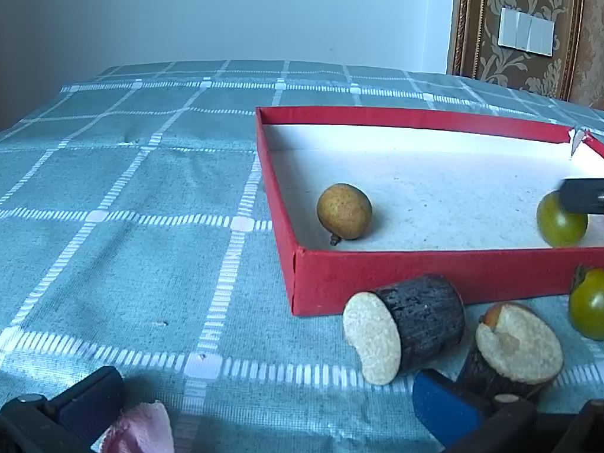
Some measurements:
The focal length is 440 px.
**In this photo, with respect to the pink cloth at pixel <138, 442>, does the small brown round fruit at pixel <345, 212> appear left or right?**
Right.

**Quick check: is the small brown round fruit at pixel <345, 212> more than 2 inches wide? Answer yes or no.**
No.

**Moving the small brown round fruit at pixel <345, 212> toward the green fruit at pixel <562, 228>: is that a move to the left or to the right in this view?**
Right.

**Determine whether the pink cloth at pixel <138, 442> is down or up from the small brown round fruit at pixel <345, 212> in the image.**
Down.

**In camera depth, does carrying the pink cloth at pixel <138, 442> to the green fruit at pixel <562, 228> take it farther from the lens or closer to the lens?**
Farther.

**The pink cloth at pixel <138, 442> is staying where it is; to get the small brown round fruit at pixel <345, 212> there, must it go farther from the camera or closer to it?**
Closer.

